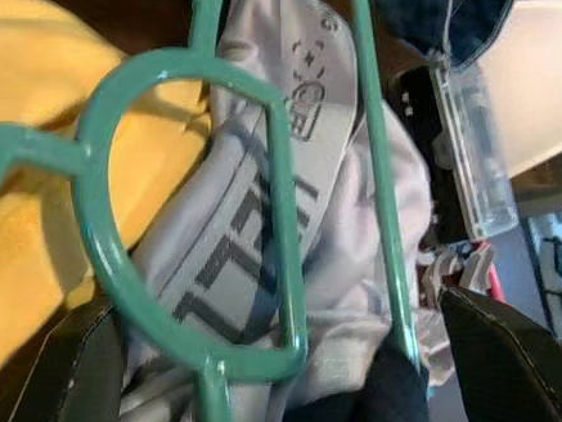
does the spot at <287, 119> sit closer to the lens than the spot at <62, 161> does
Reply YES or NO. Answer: NO
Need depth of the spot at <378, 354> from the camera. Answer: 14.2 cm
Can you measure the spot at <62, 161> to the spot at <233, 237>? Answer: 5.7 cm
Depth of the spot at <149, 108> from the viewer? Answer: 12.7 cm
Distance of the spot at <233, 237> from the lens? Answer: 13.5 cm
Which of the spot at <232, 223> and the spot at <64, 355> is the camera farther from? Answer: The spot at <232, 223>
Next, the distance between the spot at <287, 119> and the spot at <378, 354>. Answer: 7.2 cm
